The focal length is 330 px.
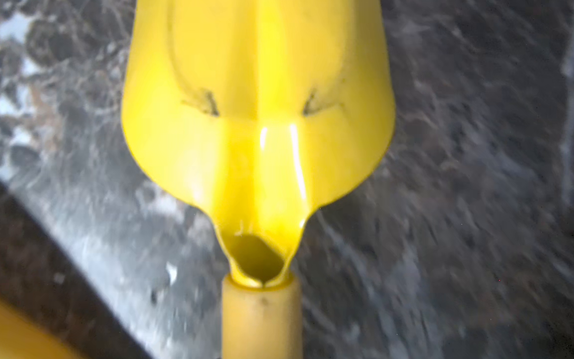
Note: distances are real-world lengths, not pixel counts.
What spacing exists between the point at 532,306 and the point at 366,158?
3.59 inches

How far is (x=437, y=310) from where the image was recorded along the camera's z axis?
11.7cm

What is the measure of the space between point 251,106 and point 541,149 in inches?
4.14

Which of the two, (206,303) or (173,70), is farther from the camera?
(206,303)

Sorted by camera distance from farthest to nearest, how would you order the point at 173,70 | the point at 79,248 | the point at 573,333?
1. the point at 573,333
2. the point at 79,248
3. the point at 173,70

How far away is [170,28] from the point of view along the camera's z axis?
7.3cm

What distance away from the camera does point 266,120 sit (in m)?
0.070

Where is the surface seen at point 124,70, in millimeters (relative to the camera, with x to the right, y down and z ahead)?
(-51, -32, 101)

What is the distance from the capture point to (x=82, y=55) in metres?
0.099

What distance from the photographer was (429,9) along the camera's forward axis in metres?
0.114

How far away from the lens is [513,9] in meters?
0.117

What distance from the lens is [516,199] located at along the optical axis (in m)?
0.120

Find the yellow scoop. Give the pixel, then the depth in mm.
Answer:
(256, 49), 73 mm

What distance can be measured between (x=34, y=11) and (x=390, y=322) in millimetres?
147

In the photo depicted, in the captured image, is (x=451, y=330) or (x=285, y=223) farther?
(x=451, y=330)

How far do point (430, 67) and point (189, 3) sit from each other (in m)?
0.079

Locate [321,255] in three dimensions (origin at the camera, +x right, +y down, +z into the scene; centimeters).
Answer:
(1.1, 2.4, 11.1)

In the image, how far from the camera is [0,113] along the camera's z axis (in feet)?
0.316
